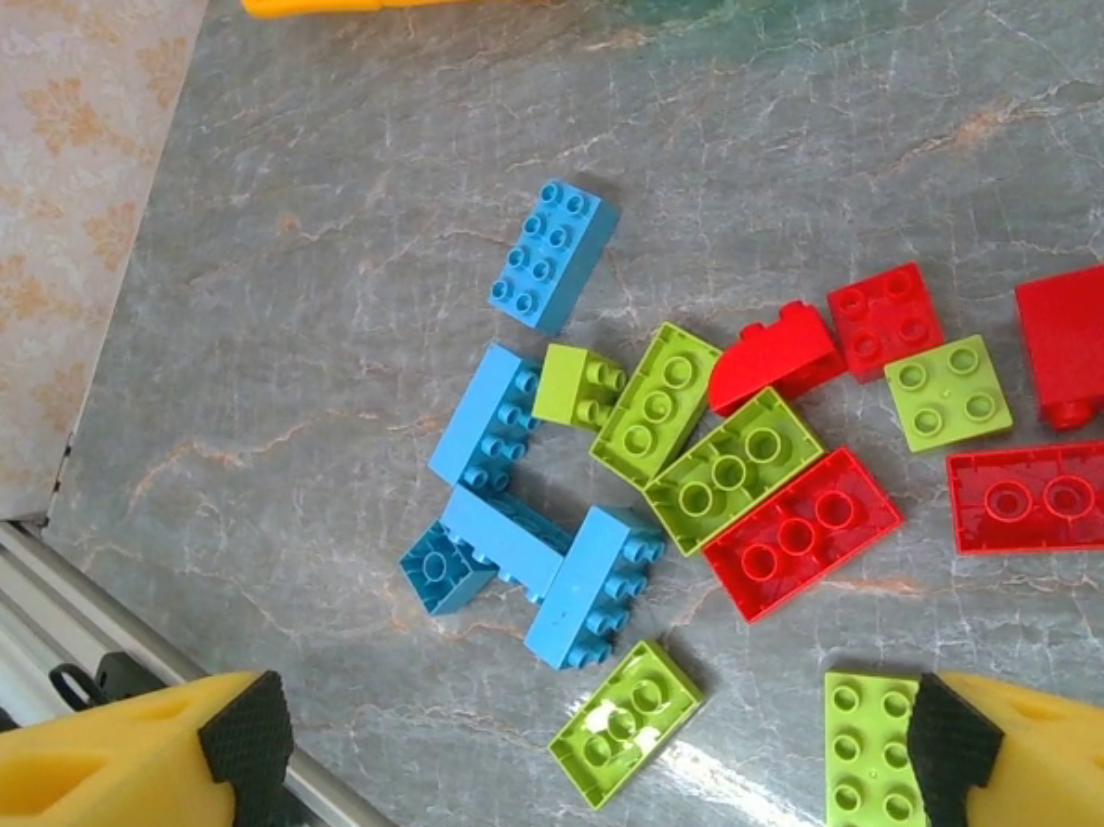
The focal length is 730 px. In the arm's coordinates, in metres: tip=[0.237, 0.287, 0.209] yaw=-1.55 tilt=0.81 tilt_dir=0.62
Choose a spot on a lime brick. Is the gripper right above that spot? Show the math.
Lime brick: pixel (625, 723)
Spot straight below the gripper: (872, 616)
Gap right in the picture: about -0.095 m
Gap up in the picture: about -0.044 m
Picture right, in the arm's axes = (cos(yaw), sin(yaw)) = (cos(-1.55), sin(-1.55)) = (0.021, -1.000)
Picture up, in the arm's axes = (-sin(yaw), cos(yaw)) = (1.000, 0.021)
Move = gap right * picture right + gap up * picture up = -0.095 * (0.021, -1.000) + (-0.044) * (1.000, 0.021) = (-0.046, 0.094) m
Goal = tip + move = (0.237, 0.287) + (-0.046, 0.094) = (0.191, 0.381) m
Distance to move = sqrt((-0.046)^2 + 0.094^2) = 0.105 m
Lined up (within 0.02 m)? 0.105 >= 0.02, so no
